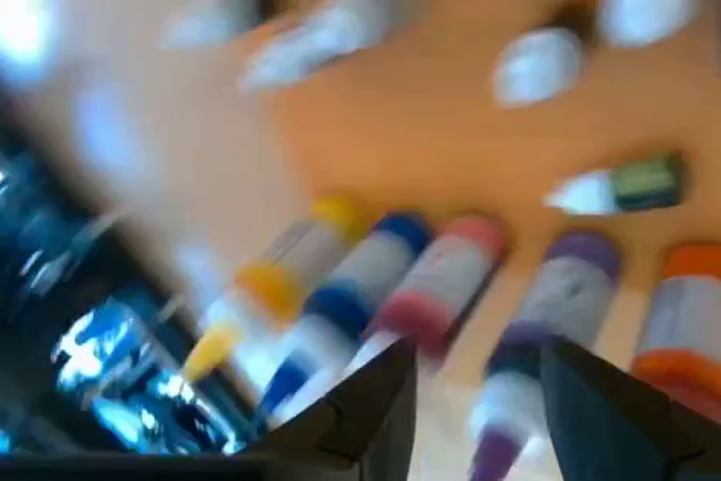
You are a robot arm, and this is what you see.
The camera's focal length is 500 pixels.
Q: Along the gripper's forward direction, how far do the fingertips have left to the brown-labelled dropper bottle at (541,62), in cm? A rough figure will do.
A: 7 cm.
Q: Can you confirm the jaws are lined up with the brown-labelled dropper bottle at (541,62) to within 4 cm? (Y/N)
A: N.
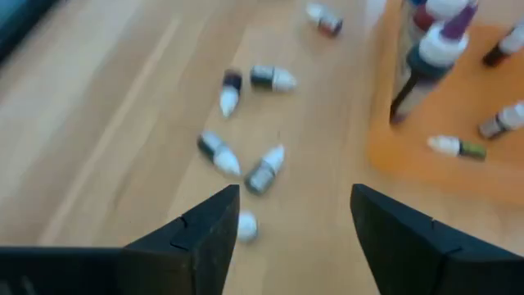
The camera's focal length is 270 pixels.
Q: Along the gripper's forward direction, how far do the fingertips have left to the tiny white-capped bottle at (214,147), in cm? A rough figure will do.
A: 13 cm.
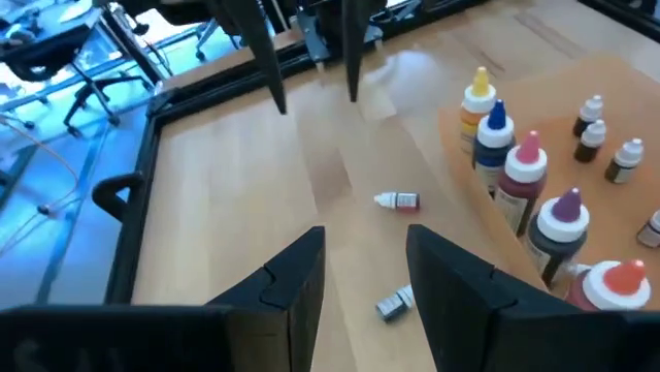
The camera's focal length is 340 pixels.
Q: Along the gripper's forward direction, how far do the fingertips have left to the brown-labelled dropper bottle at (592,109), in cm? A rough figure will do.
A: 25 cm.
